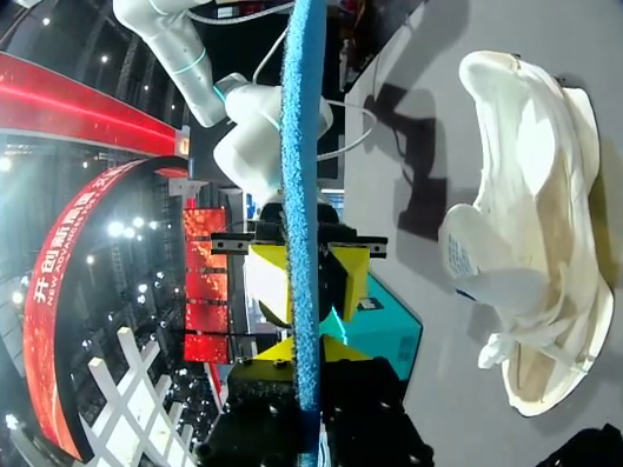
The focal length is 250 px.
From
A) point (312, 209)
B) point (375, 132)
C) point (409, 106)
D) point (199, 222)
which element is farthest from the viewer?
point (199, 222)

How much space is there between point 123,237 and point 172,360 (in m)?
3.887

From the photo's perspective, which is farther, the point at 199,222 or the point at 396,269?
the point at 199,222

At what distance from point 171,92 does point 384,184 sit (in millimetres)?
7833

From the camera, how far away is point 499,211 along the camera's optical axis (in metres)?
0.146

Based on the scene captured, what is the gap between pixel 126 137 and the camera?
4.006m

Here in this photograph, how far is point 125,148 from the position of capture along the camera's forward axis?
13.513 ft

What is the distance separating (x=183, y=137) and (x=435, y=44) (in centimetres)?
756.0

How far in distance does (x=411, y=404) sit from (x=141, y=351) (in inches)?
261.04

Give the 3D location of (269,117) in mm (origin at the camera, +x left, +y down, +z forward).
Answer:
(57, -155, 303)

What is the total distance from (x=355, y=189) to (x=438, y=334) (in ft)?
1.828

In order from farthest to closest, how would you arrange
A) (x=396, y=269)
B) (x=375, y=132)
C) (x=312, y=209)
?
1. (x=375, y=132)
2. (x=396, y=269)
3. (x=312, y=209)

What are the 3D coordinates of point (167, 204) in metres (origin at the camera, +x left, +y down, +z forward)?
(4.166, -0.889, 6.351)

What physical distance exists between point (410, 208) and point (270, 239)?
1.147ft

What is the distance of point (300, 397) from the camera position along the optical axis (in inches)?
2.59

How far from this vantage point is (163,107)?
214.55 inches

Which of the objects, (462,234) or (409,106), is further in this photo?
(409,106)

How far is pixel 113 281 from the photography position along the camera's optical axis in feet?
13.784

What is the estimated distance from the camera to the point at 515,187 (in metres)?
0.148

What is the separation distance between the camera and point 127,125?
3944 mm

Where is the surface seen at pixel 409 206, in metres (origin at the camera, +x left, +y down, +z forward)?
(-0.185, -0.053, 0.447)

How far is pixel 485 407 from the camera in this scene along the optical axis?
0.633 ft
